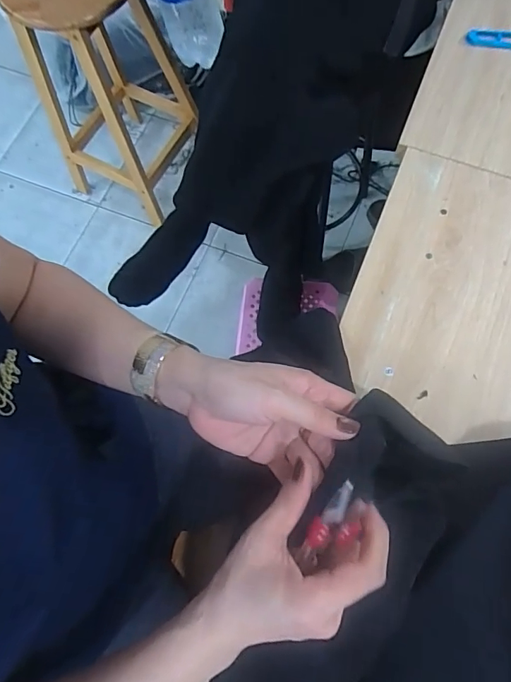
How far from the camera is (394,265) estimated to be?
1.770 ft

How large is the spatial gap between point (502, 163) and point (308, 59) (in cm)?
35.0

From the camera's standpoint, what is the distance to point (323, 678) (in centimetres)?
34.1

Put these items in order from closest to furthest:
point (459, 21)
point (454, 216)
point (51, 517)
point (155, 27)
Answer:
point (51, 517), point (454, 216), point (459, 21), point (155, 27)

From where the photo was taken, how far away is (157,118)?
5.069 ft

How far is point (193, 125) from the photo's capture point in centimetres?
137.9

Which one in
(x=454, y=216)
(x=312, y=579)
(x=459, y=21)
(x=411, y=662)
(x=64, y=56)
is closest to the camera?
(x=312, y=579)

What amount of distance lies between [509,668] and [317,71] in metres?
0.79

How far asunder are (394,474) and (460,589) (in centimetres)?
9.8

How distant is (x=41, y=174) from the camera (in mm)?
1496

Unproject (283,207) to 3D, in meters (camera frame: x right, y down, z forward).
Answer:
(0.046, -0.213, 0.722)

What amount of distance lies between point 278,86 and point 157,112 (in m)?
0.92

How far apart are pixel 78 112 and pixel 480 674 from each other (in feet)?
5.63

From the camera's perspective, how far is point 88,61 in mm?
965

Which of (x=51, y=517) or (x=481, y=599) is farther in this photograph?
(x=481, y=599)

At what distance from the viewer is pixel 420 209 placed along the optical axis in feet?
1.83

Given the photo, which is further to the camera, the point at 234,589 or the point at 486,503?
the point at 486,503

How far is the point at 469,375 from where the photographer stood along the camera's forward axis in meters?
0.49

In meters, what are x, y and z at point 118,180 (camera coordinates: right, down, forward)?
(-0.381, -0.452, 1.299)

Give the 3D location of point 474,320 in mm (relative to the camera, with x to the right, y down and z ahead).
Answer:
(253, -24, 509)

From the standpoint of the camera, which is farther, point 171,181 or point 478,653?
point 171,181

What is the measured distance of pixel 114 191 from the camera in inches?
57.19

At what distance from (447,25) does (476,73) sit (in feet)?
0.31
